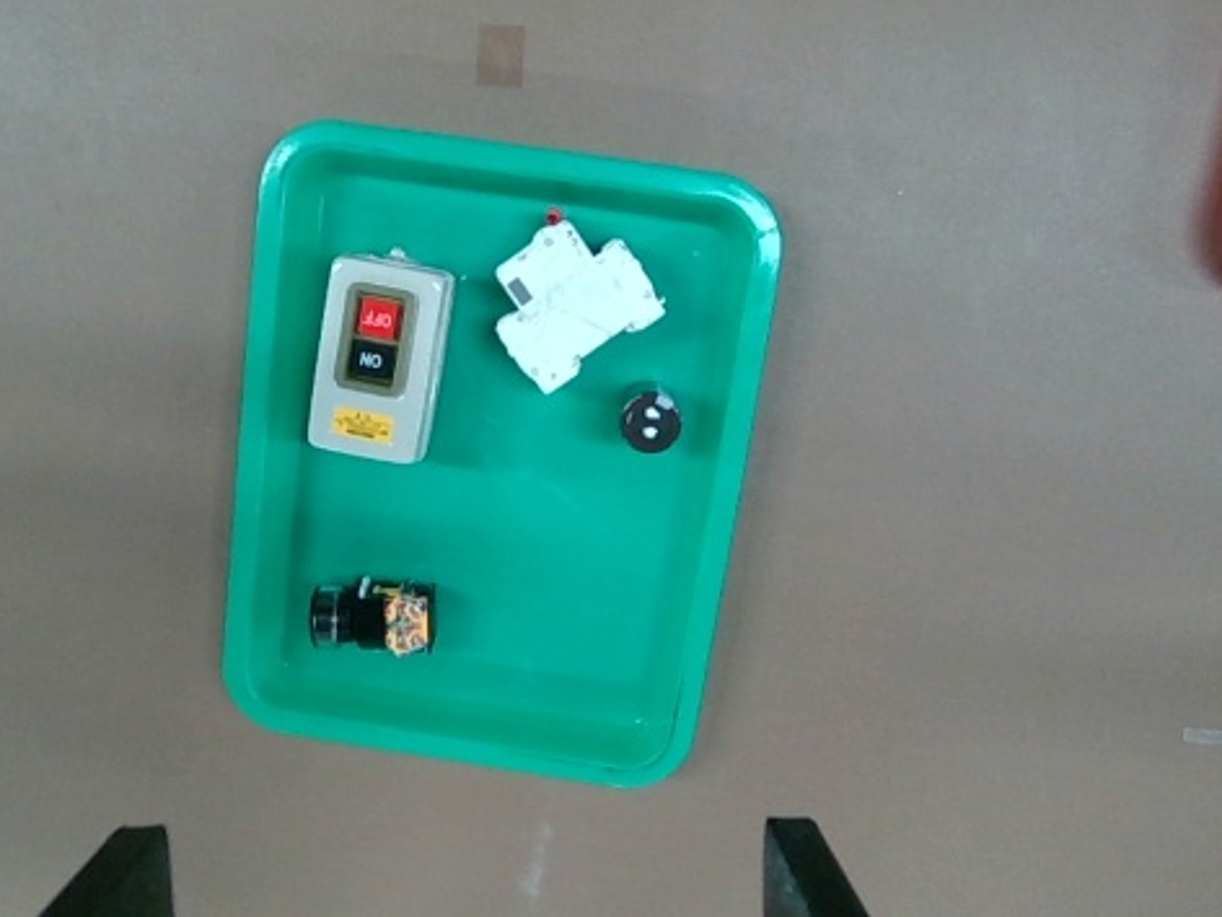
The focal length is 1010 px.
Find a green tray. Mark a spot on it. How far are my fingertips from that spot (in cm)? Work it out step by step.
Where the fingertips would meet: at (473, 841), depth ≈ 16.4 cm
Green tray: at (283, 607), depth ≈ 57.1 cm
Forward = object depth − fingertip depth = 57.1 − 16.4 = 40.7 cm
Right of the fingertips ≈ -13.4 cm
Down from the fingertips ≈ 2.1 cm
Distance = √(forward² + right² + down²) = √(40.7² + (-13.4)² + 2.1²) = 42.9 cm
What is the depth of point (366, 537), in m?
0.567
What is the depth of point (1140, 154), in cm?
49.6
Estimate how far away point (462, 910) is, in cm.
61.2
